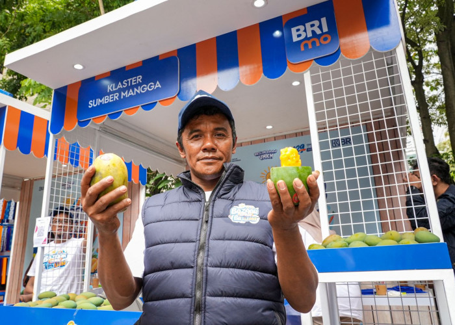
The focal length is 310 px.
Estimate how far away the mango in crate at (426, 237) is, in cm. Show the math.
Edge pixels: (414, 238), (439, 238)
True size ≈ 15.6 cm
Size in the image = 439 - 414 = 25 px
Distance = focal length * true size / size in the image = 310 * 15.6 / 25 = 193.4 cm
